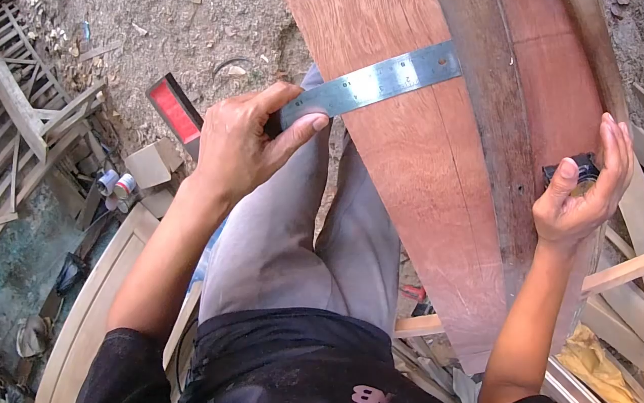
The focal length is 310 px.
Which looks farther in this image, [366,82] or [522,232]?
[522,232]

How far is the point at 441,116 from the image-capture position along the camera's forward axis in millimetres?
266

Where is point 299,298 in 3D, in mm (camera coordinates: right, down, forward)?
(-38, 149, 459)

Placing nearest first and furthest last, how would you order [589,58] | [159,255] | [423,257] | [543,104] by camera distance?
1. [589,58]
2. [543,104]
3. [159,255]
4. [423,257]

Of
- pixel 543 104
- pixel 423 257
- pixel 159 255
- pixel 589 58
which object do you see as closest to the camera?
pixel 589 58

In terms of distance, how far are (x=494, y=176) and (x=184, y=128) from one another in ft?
1.10

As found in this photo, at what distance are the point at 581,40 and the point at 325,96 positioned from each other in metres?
0.25

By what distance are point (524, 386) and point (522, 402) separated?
0.03 meters

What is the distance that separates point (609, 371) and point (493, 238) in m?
1.44

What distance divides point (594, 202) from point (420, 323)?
0.44 metres

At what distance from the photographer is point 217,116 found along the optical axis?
26.7cm

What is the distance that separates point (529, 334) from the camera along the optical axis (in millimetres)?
296

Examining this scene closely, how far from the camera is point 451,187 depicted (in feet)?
1.03

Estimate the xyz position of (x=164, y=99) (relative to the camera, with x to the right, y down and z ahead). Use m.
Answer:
(-0.175, -0.104, 0.294)

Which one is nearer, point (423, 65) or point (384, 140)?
point (423, 65)

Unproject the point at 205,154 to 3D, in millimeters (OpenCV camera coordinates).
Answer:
(-114, -43, 284)

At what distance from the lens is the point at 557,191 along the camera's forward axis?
224 mm

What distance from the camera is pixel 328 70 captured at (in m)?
0.26

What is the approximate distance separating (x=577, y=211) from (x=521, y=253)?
0.13 m

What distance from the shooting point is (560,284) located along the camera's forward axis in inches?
10.80

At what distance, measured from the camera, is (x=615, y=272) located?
1.248 ft

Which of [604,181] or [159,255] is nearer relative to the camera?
[604,181]

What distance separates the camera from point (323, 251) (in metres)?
0.63
